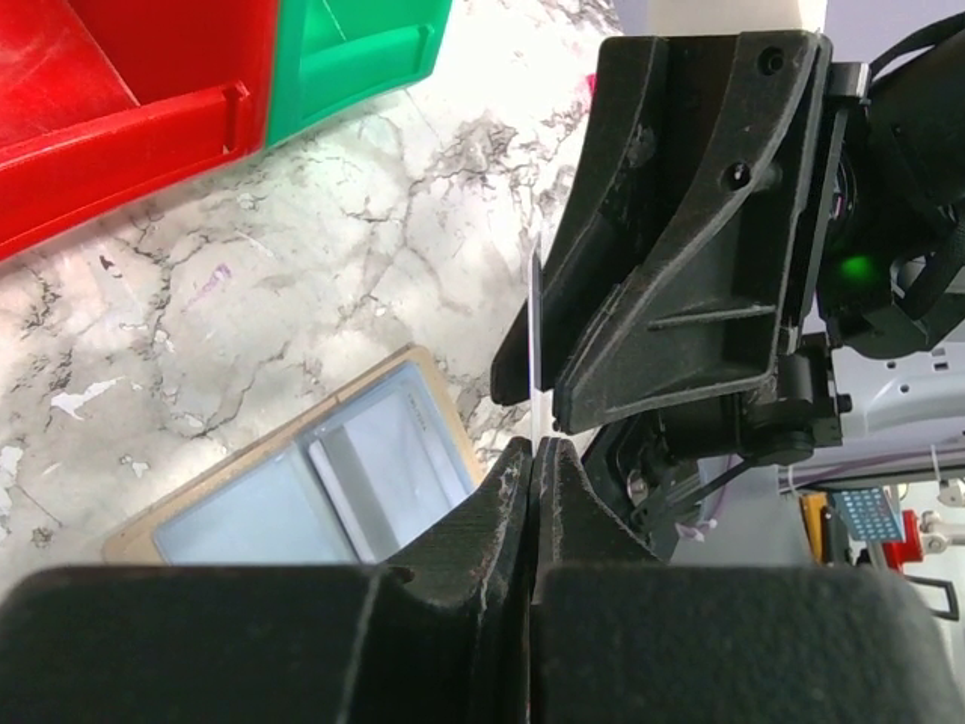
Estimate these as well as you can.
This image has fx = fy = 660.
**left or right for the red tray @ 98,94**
left

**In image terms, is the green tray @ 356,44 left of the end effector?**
yes

